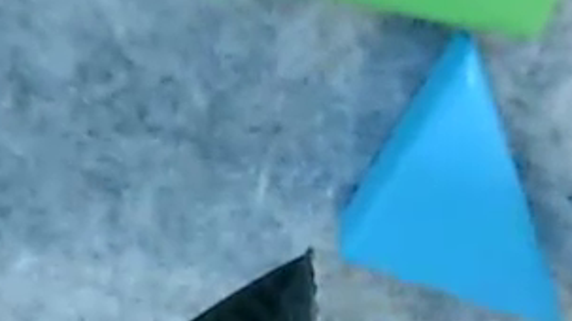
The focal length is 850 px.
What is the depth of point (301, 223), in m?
0.121
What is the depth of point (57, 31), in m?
0.102
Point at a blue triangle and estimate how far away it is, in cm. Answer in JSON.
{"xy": [448, 202], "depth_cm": 10.8}
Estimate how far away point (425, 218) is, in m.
0.110
